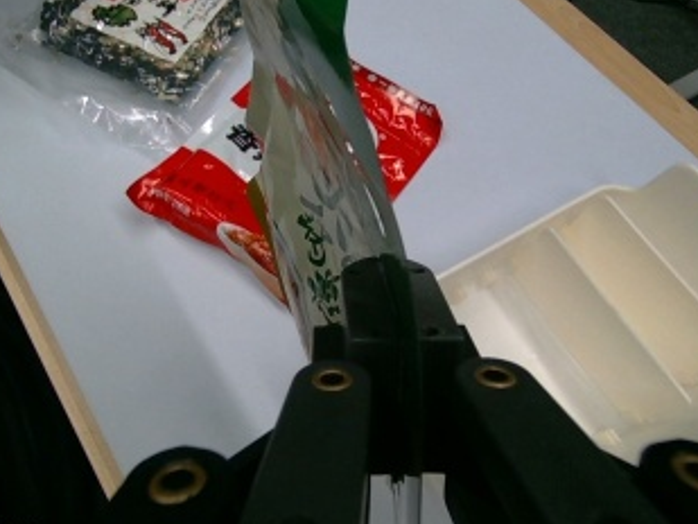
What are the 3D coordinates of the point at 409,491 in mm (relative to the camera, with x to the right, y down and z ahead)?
(10, 37, 80)

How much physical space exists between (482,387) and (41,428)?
14.04 inches

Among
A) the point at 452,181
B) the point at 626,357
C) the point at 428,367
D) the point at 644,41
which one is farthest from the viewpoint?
the point at 644,41

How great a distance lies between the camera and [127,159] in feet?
1.20

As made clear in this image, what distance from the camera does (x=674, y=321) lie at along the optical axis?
1.011ft

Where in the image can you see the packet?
[315,161]

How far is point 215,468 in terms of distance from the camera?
56mm

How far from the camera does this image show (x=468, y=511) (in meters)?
0.07

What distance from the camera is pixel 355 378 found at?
0.07 metres

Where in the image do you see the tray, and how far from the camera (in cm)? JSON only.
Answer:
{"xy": [653, 319], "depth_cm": 32.0}

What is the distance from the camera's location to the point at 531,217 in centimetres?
38.4

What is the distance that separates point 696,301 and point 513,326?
0.11m

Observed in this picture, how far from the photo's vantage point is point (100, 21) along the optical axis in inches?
15.76

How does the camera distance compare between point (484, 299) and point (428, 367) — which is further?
point (484, 299)

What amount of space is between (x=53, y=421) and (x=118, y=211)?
15.2 cm

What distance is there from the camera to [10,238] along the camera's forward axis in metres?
0.33

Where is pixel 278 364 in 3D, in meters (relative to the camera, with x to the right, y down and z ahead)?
(-0.045, 0.066, 0.314)

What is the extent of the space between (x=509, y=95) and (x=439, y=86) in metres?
0.06

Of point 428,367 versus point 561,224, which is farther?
point 561,224
